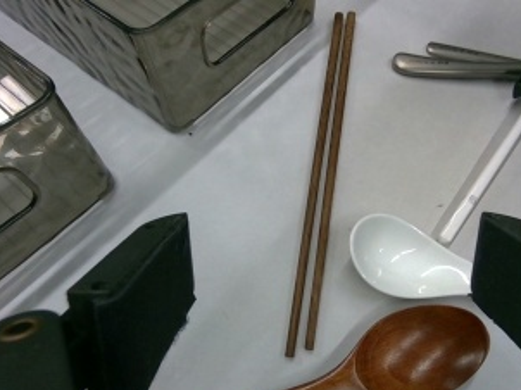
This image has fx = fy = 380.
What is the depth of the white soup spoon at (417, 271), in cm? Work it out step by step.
Actual size ≈ 6.2 cm
Edges: (353, 231), (455, 296)
Size in the image = √((455 − 353)² + (296 − 231)²) = 121 px
Depth = focal length × actual size ÷ size in the image = 380 × 6.2 ÷ 121 = 19.5 cm
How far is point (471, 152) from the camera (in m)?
0.246
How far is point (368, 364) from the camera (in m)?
0.172
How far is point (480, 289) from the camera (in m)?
0.094
